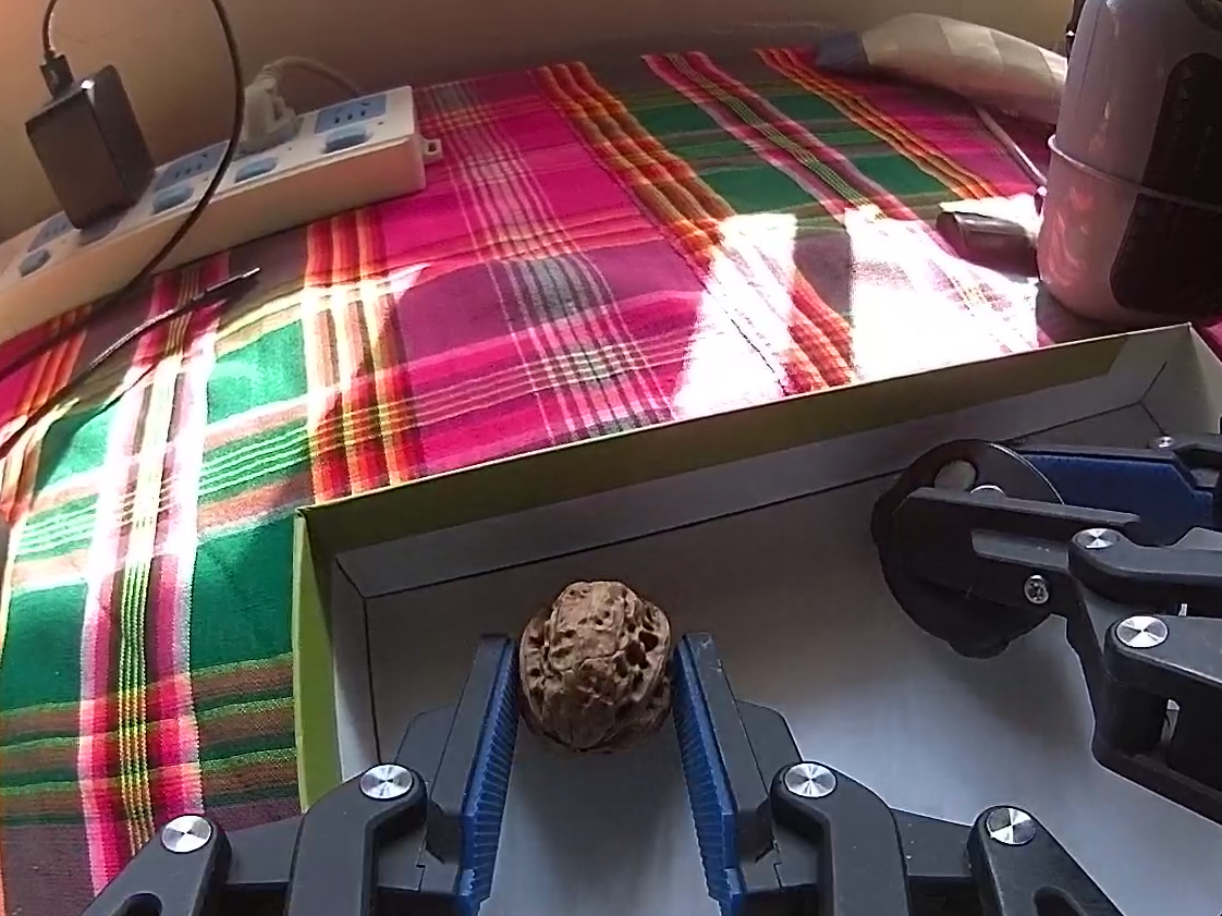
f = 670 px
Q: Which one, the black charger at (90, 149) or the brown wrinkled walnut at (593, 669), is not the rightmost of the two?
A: the black charger
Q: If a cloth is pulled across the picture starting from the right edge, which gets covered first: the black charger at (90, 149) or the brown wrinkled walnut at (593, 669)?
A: the brown wrinkled walnut
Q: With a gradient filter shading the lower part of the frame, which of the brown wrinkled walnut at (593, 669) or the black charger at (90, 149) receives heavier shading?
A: the brown wrinkled walnut
